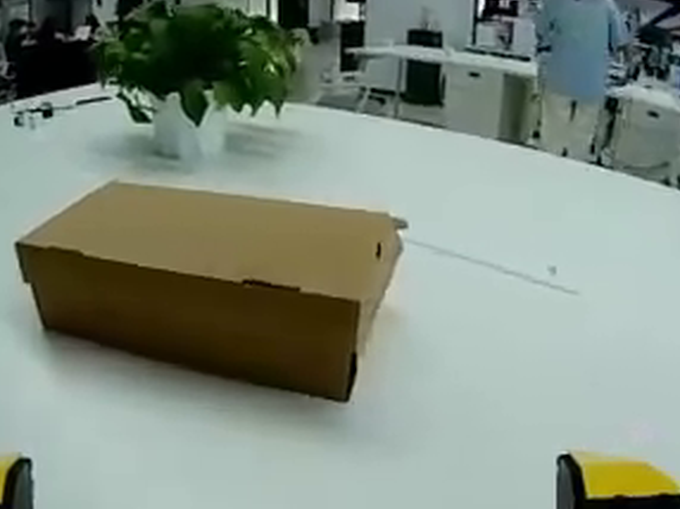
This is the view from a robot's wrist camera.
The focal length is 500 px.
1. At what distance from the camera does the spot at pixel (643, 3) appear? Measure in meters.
4.861 meters from the camera.
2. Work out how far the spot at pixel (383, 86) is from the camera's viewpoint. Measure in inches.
191.3 inches, roughly.
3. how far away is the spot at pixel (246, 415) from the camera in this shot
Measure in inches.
Somewhere near 13.5 inches.
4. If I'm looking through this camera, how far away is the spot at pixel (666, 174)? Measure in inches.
I'd say 93.4 inches.
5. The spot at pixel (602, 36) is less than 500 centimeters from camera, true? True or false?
true
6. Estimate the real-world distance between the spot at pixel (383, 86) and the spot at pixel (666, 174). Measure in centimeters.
About 311.7 centimeters, straight-line.
